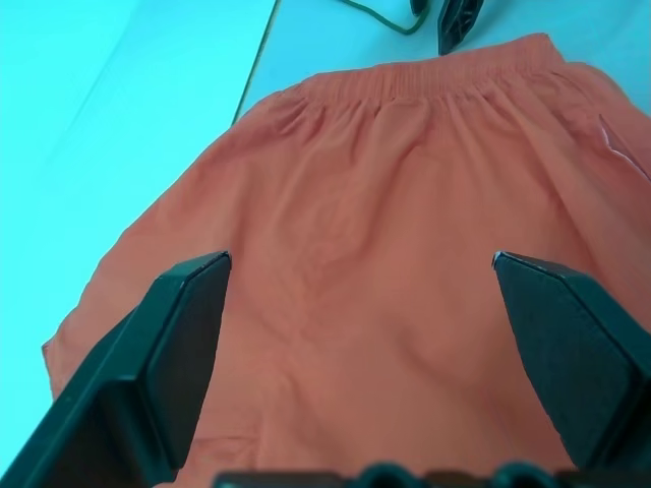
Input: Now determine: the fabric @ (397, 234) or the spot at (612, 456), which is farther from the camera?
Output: fabric @ (397, 234)
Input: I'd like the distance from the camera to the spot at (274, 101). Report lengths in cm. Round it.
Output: 35
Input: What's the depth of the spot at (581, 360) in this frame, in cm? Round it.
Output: 7
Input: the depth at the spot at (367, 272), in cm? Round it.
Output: 24
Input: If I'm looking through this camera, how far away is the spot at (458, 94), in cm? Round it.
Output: 27
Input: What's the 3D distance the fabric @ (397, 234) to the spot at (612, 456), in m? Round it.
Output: 0.18
